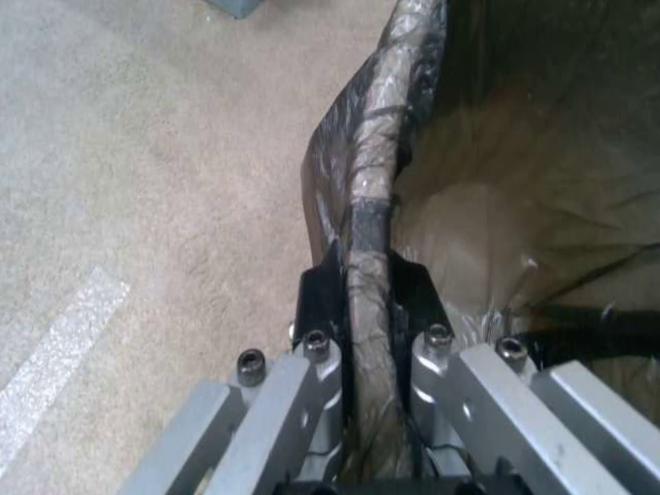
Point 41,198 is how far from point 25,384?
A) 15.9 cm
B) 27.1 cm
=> A
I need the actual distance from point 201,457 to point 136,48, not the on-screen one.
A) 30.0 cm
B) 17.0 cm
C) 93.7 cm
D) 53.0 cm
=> D
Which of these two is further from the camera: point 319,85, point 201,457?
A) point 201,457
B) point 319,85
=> B
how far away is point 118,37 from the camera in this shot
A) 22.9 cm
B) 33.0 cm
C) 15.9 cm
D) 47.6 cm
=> D
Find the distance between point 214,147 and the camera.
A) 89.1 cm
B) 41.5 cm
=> B
